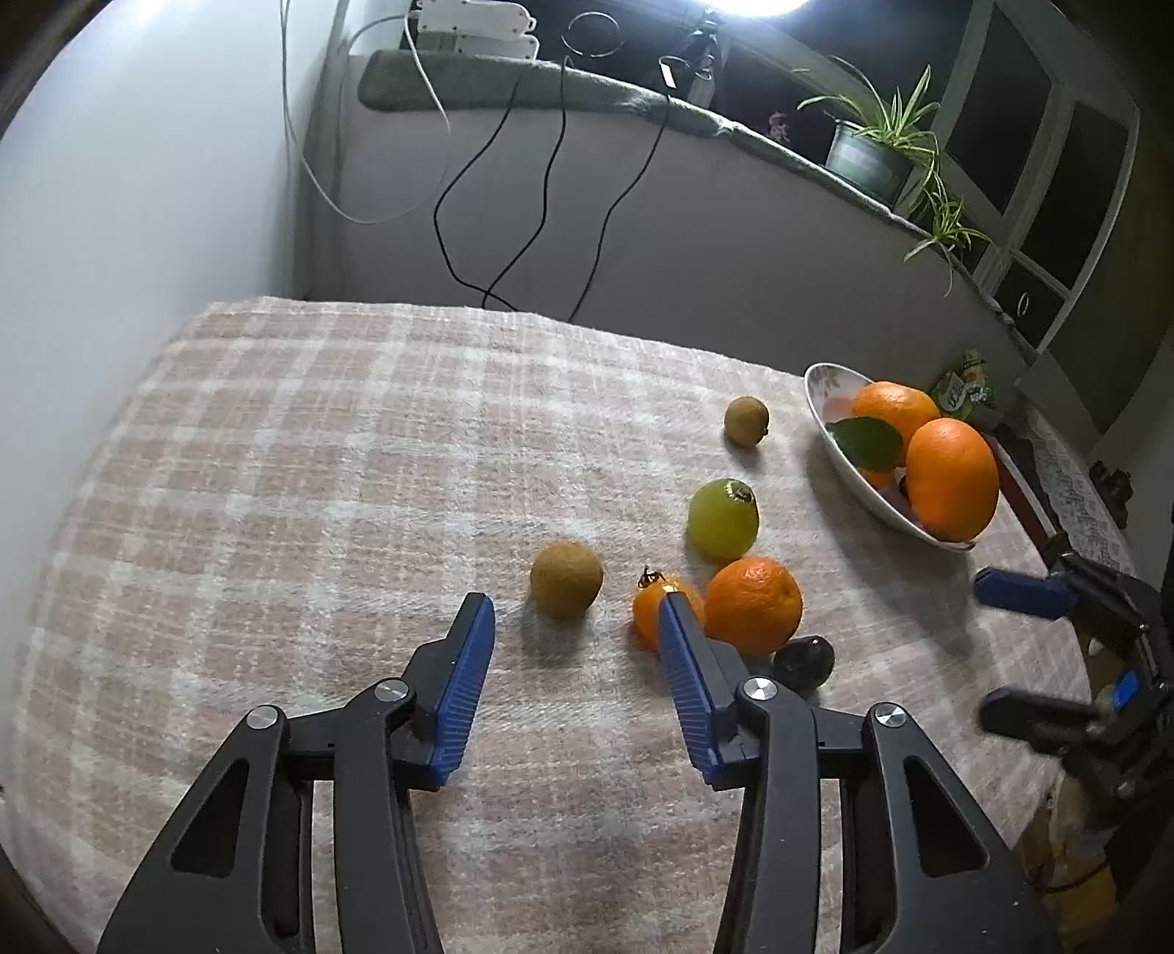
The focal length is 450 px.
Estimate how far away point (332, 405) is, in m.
0.192
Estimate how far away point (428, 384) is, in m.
0.220
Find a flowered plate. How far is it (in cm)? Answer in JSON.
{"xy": [845, 470], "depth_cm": 22.8}
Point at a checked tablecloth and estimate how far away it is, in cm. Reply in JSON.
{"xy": [293, 455], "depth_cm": 16.9}
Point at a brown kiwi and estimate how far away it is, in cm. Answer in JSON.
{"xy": [566, 598], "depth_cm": 14.8}
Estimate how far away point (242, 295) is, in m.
0.308
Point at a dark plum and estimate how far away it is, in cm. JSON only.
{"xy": [805, 660], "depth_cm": 14.9}
